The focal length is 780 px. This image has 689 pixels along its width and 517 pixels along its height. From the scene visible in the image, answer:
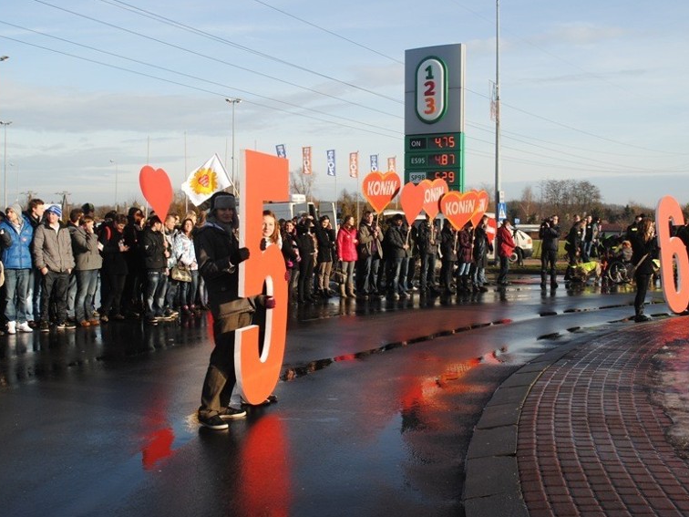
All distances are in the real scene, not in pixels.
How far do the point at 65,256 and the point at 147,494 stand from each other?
835 centimetres

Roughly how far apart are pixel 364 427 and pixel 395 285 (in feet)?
40.7

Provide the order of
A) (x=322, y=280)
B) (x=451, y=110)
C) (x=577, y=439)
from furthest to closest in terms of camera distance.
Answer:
1. (x=451, y=110)
2. (x=322, y=280)
3. (x=577, y=439)

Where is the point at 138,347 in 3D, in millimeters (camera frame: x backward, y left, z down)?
(-10945, 2875, 1250)

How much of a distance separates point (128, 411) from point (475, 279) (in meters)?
14.9

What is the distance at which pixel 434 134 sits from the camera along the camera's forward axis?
26.3 metres

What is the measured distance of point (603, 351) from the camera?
391 inches

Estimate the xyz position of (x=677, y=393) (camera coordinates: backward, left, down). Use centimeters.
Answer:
(-748, -320, 130)

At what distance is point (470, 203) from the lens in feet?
69.5

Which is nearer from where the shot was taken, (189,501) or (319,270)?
(189,501)

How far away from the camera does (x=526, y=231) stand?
6475 cm

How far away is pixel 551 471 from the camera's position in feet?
17.2

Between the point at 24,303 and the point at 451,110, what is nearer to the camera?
the point at 24,303

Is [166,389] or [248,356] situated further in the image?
[166,389]

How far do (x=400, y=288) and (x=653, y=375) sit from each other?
11.4 m

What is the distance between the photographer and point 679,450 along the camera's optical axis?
5.65 metres

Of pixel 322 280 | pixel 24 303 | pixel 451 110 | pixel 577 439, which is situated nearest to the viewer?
pixel 577 439

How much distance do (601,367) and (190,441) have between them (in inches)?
189

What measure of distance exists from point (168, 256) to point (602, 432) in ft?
31.9

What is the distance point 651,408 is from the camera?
6864mm

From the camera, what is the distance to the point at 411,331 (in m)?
12.8

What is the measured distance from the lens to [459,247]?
2043 centimetres

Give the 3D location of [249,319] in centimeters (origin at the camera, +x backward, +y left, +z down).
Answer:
(-718, 88, 56)
